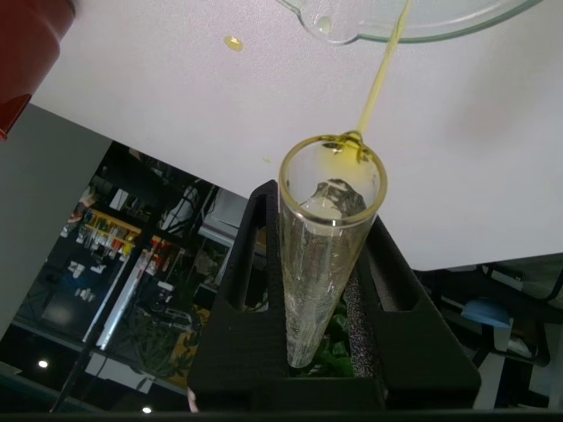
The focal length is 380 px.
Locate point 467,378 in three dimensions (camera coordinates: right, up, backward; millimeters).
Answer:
(33, -30, -68)

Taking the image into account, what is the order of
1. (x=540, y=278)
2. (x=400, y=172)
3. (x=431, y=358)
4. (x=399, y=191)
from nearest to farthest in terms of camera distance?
(x=431, y=358) < (x=400, y=172) < (x=399, y=191) < (x=540, y=278)

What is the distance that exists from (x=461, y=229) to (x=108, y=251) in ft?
7.078

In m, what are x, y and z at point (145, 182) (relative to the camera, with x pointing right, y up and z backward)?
(-0.602, 0.126, -1.667)

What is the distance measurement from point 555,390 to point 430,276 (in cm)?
168.8

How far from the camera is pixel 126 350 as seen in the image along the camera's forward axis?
313.0cm

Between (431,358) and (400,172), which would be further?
(400,172)

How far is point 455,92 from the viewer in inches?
6.72

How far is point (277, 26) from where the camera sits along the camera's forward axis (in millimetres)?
177

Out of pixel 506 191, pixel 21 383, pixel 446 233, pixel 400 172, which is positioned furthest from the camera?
pixel 21 383

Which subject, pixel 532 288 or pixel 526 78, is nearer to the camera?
pixel 526 78

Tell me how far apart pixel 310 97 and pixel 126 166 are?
155.2cm

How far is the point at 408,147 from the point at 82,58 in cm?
25.7

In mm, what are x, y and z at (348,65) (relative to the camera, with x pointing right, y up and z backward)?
(32, 71, -183)

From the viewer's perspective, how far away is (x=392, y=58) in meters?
0.168

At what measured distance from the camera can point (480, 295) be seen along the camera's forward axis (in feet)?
5.752

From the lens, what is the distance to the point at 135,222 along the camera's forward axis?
199.6 centimetres

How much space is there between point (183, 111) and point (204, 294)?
2.570 m

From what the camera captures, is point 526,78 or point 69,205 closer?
point 526,78

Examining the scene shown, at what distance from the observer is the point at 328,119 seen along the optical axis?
23.4 centimetres

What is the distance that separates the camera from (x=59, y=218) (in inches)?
31.93

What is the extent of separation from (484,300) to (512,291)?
122mm

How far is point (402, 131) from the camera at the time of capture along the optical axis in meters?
0.214
